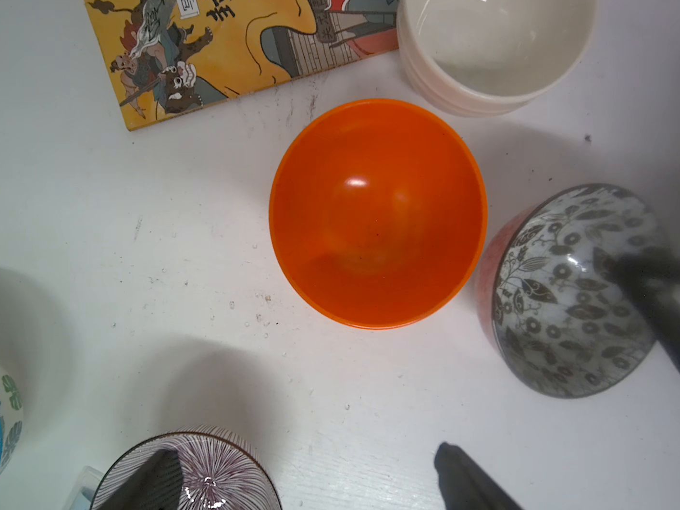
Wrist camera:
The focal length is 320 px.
If I want the fingers aimed exactly at the orange bowl at (378, 192), how do I shift them without going forward? [meters] Use signs: + is right and up.
(+0.046, +0.039)
Compute the lateral displacement of the patterned bowl at (571, 336) from the center of the fingertips. [meters] Use signs: + is right.
+0.179
distance from camera to the orange bowl at (378, 192)? [meters]
0.217
After going 0.3m forward, am I still short of the patterned bowl at (571, 336)?
no
